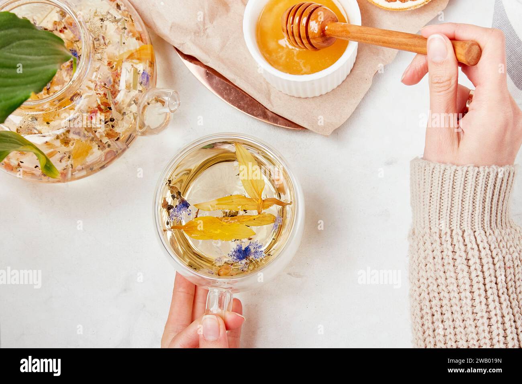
the double-walled glass mug at x=229, y=215 distance from viewpoint: 18.0 inches
dist the yellow dried petal at x=214, y=229 to point x=137, y=49: 5.5 inches
the teapot spout at x=156, y=110 depth value: 18.5 inches
nearer item, the copper tray at x=233, y=93 vs the beige knit cuff at x=459, y=196: The beige knit cuff
depth of the yellow dried petal at x=214, y=229: 17.7 inches
straight-line distance the teapot spout at x=156, y=110 to the copper tray at x=233, y=93: 2.6 inches
